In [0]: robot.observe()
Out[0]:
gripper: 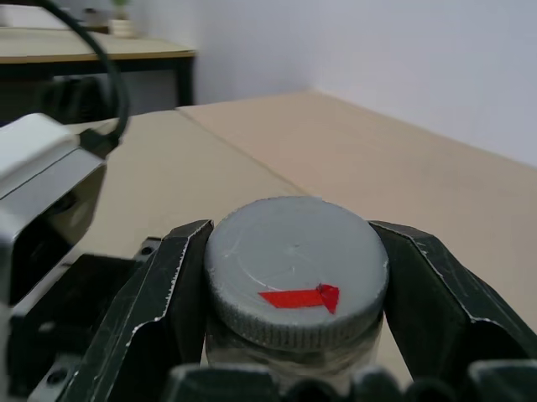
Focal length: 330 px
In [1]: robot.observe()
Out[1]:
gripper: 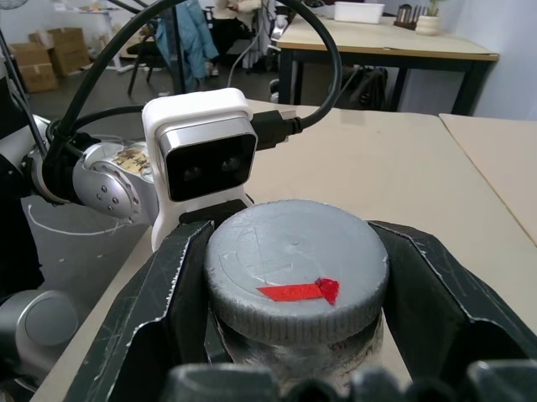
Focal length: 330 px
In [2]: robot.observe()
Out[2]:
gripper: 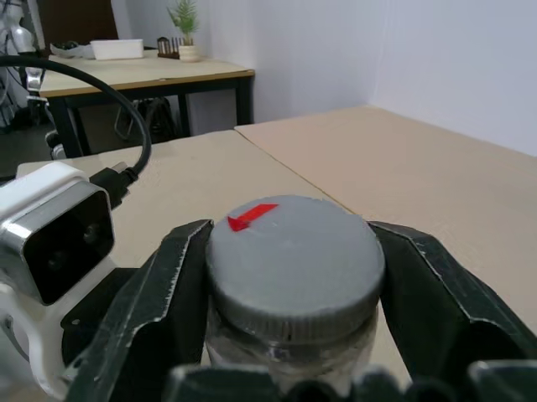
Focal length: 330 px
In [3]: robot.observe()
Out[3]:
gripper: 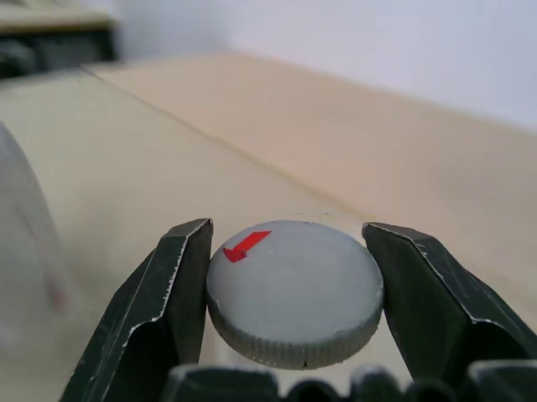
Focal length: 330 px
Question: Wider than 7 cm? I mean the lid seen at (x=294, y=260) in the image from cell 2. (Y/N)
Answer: N

